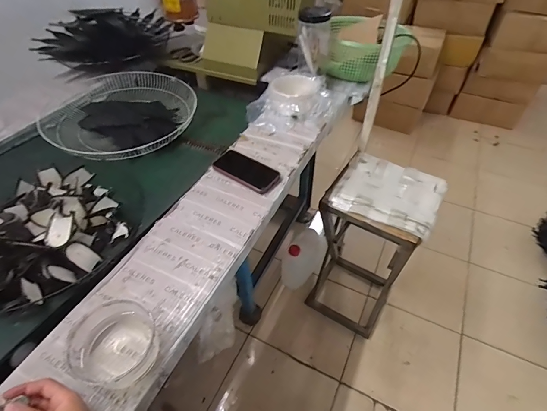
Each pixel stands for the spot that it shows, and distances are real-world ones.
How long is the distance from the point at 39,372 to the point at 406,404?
115.9cm

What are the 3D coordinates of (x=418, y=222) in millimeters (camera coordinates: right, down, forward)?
(396, 47, 884)

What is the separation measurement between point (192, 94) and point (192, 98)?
0.01m

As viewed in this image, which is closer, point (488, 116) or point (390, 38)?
point (390, 38)

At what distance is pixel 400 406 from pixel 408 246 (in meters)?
0.67

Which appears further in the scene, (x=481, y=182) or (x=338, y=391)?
(x=481, y=182)

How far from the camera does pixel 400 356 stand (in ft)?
4.15

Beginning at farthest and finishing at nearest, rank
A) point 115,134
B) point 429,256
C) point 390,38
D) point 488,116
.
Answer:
point 488,116, point 429,256, point 115,134, point 390,38

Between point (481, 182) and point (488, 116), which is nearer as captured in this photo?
point (481, 182)

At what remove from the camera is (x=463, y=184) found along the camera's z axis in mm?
1950

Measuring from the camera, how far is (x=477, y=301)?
1.40 m

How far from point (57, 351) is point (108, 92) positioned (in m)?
0.90

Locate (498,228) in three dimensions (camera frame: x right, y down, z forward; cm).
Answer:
(114.3, 11.5, 164.0)

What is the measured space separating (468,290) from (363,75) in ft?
3.49

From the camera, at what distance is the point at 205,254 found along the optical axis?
62.2 centimetres

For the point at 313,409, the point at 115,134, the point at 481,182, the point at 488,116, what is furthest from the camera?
the point at 488,116

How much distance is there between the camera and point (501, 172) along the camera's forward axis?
2.02 meters

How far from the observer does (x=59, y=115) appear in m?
1.00

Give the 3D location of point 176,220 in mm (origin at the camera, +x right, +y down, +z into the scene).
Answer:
(-204, 32, 680)

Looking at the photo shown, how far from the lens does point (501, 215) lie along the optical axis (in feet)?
5.83

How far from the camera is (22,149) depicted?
0.87m

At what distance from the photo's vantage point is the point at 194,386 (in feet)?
3.95

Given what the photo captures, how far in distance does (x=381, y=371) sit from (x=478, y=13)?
6.847 feet
